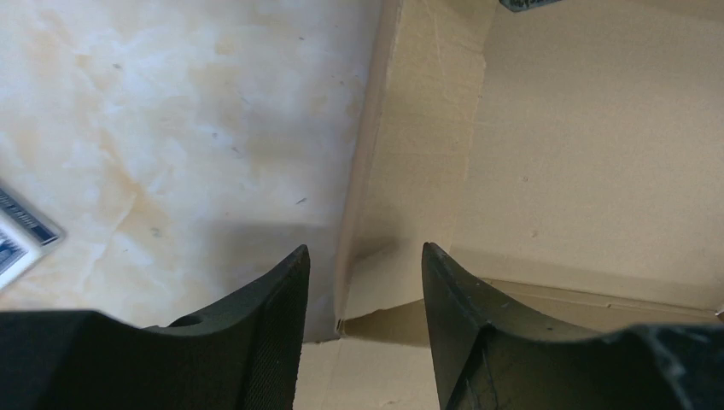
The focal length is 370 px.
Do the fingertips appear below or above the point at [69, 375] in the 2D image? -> Above
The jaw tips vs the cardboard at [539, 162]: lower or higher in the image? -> Lower
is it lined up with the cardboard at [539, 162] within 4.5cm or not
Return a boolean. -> False
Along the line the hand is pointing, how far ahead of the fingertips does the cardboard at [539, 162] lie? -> Approx. 7cm
